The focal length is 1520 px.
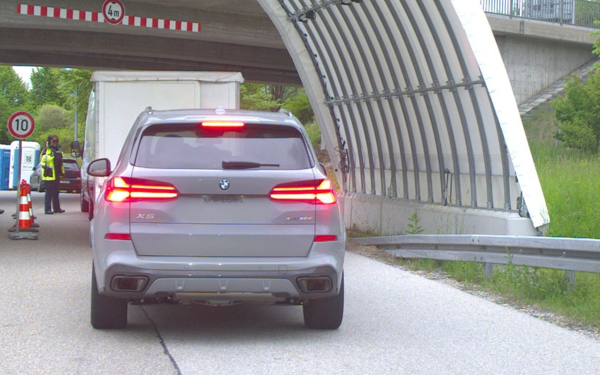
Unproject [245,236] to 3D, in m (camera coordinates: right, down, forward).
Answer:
(-0.40, 0.35, 11.12)

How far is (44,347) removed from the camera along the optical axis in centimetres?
1091

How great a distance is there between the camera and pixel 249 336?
38.3ft

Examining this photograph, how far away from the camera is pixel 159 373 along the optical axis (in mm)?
9872

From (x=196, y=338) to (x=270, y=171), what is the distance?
1504 millimetres

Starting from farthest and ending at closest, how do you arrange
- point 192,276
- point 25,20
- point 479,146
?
point 25,20 > point 479,146 > point 192,276

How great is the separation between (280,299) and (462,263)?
297 inches

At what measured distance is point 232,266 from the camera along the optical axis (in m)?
11.0

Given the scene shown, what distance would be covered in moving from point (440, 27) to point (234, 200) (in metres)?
11.6

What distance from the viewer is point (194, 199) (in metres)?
11.1

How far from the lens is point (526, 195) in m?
21.0

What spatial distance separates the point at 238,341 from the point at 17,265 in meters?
7.01

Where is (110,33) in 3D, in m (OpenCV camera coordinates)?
(-5.99, -4.82, 47.84)

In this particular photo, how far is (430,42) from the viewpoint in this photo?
2294cm

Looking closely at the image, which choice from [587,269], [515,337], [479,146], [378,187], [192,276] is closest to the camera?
[192,276]

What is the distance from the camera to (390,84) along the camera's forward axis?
26.1 m

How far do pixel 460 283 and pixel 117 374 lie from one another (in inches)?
303

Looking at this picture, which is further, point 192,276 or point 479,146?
point 479,146

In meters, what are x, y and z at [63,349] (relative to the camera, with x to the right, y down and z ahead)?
(-1.68, 1.14, 10.81)

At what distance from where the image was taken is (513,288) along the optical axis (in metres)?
15.9

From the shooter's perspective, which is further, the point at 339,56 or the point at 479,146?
the point at 339,56

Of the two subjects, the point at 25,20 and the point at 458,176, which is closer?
the point at 458,176

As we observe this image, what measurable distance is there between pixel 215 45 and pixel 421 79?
2693 centimetres
